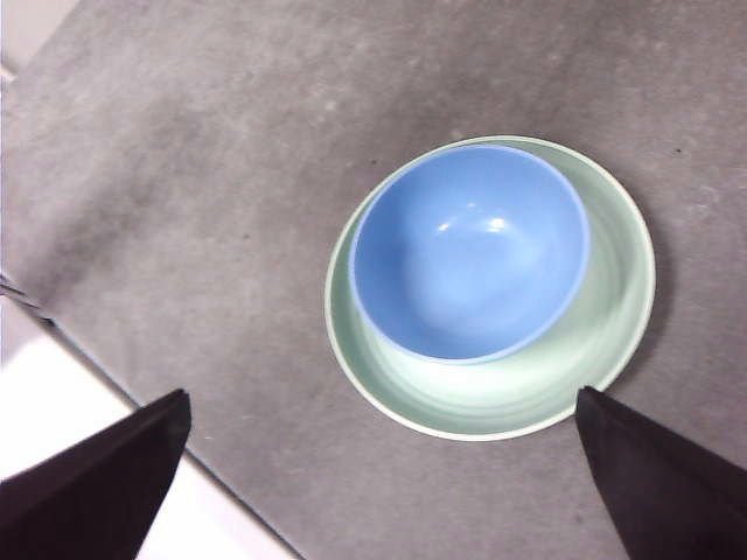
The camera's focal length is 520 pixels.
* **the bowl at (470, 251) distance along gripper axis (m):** 0.231
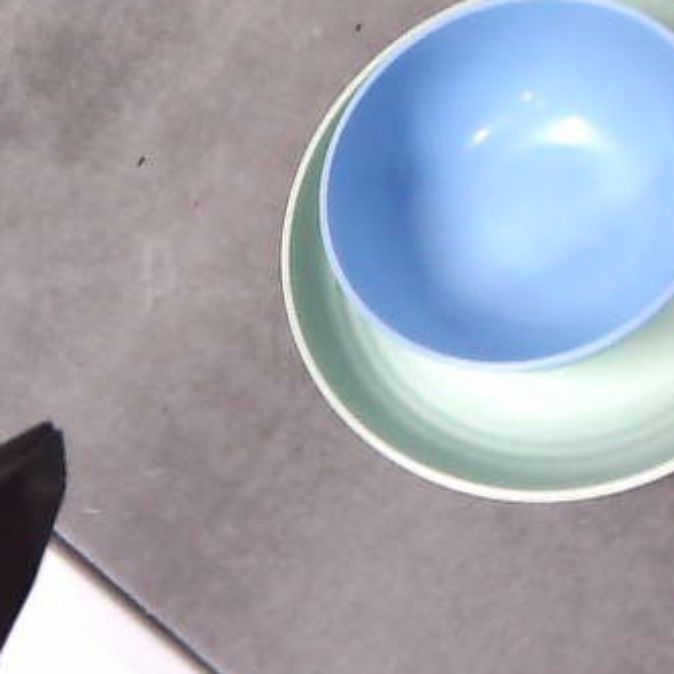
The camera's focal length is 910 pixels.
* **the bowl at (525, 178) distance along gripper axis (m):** 0.232
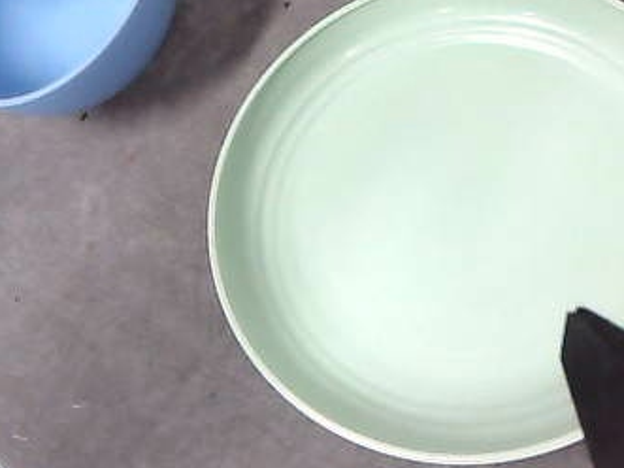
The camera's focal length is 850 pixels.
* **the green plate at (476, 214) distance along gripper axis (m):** 0.197
